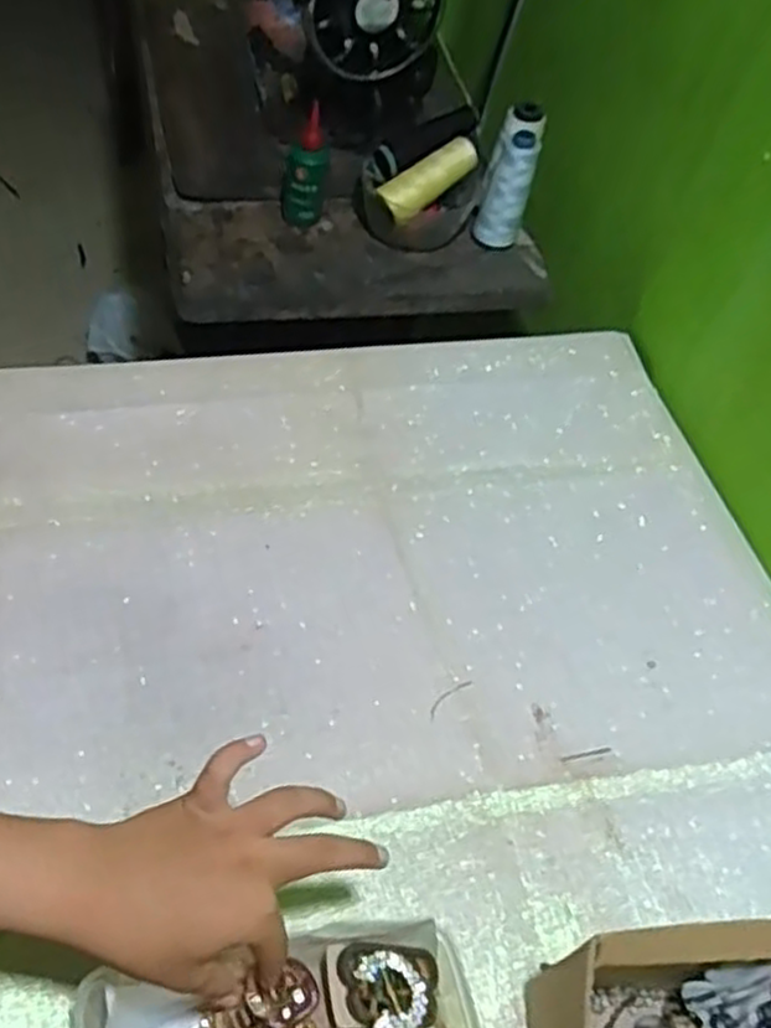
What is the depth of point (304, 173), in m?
0.88
